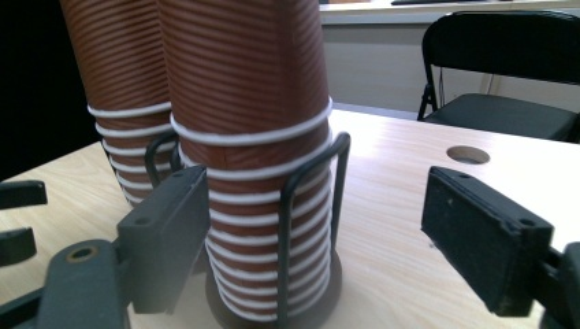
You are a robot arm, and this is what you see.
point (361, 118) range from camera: 20.4 in
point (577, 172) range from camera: 13.3 in
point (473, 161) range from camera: 14.7 in
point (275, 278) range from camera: 6.9 in
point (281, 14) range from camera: 4.6 in
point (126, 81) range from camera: 7.3 in
